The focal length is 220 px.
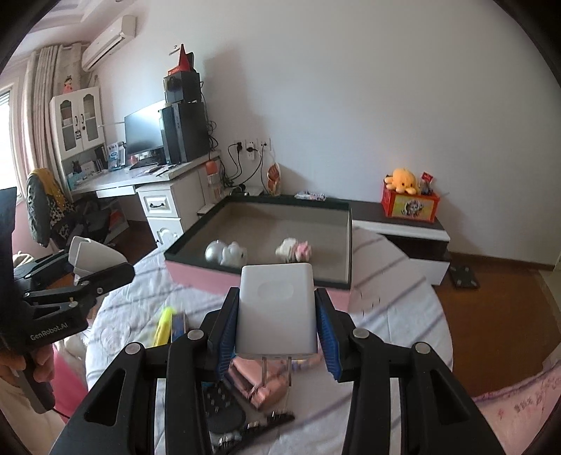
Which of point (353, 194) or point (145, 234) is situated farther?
point (145, 234)

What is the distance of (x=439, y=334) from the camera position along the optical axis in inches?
8.03

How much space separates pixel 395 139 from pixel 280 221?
1.06 meters

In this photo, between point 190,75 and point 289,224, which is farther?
point 190,75

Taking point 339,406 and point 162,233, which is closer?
point 339,406

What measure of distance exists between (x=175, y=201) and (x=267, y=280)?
1099 millimetres

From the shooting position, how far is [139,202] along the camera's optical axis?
6.188ft

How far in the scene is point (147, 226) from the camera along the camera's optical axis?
203.9 cm

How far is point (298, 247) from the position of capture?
346mm

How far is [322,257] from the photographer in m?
0.36

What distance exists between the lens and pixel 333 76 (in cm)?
95.0

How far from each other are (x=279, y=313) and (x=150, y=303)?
28.4cm

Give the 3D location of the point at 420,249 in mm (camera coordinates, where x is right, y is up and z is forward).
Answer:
(798, -56, 1003)

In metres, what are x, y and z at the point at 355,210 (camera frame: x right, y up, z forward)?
(0.458, 0.171, 1.191)

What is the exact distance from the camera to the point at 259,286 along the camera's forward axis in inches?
4.36

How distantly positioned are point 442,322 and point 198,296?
36.3cm

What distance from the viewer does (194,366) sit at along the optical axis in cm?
5.8

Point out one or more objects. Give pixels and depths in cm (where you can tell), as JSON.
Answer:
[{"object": "air conditioner", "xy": [109, 42]}, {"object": "curtains", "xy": [39, 105]}, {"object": "monitor", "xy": [144, 131], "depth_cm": 126.3}, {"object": "white charger", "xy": [275, 308], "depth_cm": 10.1}, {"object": "white desk", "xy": [168, 179], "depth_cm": 96.3}, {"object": "tablecloth", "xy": [396, 280], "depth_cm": 30.0}]
